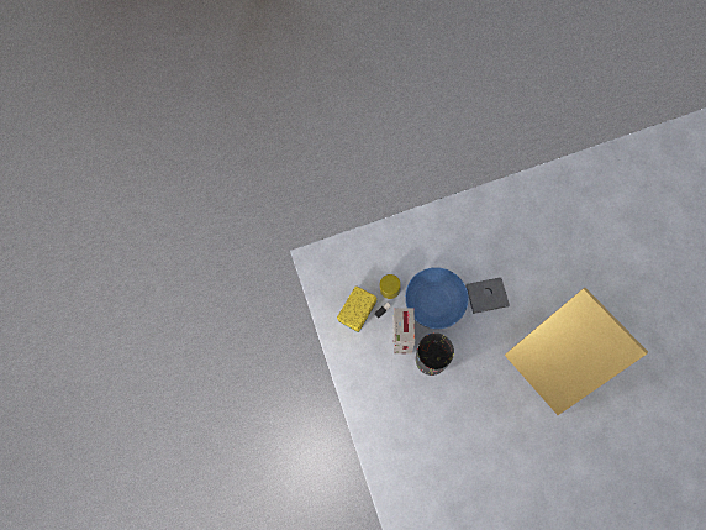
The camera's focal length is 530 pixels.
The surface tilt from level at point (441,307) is 2 degrees.
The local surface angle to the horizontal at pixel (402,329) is 0 degrees.
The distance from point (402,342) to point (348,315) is 0.181 meters.
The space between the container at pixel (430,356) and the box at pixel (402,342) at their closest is 0.008 meters.
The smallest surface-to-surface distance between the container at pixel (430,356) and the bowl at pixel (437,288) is 0.023 meters.
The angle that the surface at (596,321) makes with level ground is 46 degrees.
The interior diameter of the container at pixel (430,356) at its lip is 0.075 meters.
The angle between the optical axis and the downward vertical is 19 degrees.
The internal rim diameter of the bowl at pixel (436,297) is 0.142 meters.
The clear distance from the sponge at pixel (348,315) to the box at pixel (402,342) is 0.060 meters.
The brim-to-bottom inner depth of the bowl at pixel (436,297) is 0.047 meters.
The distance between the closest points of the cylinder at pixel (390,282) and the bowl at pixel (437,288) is 0.015 meters.
